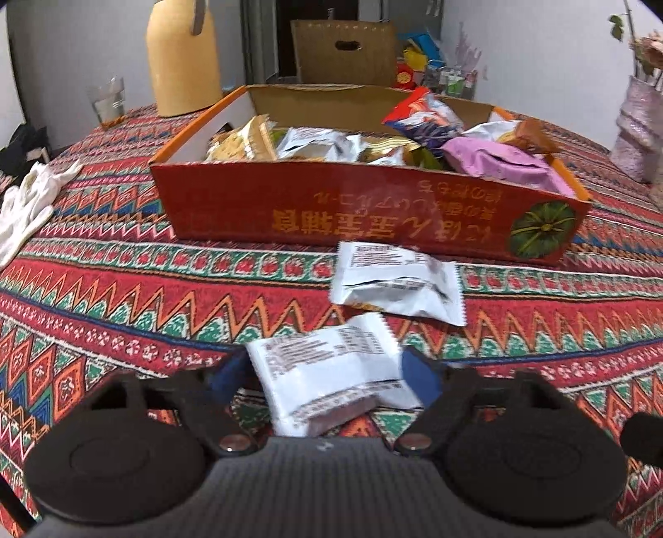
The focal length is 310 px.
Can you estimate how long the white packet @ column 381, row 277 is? 3.1 in
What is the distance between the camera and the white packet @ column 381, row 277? 7.1 in
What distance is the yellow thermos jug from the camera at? 17.1 in
